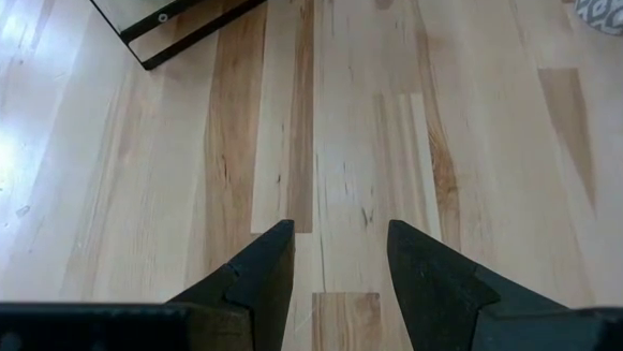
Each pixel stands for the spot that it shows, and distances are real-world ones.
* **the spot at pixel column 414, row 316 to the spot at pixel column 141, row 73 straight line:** 31 cm
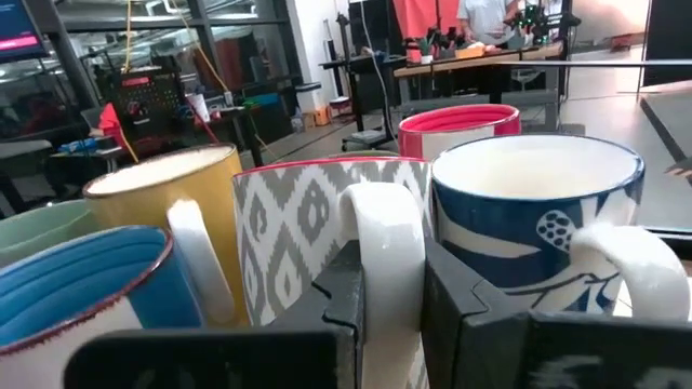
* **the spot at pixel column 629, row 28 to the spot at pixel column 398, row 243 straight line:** 543 cm
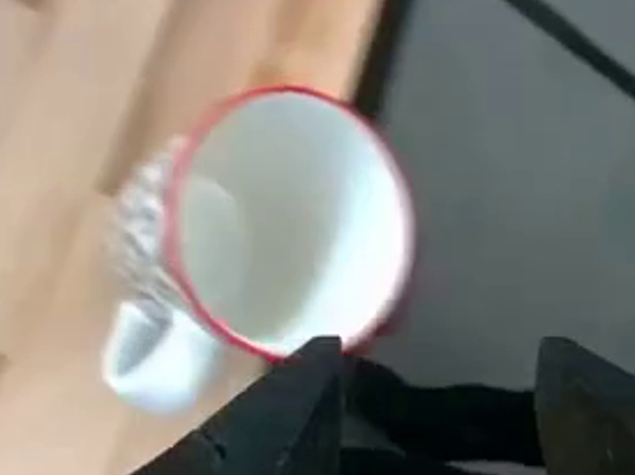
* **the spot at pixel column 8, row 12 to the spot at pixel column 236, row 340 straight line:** 17 cm
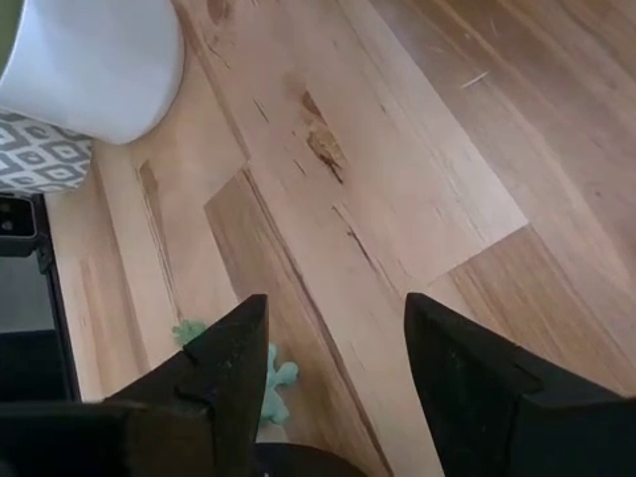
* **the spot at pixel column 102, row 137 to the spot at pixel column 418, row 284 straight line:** 22 cm
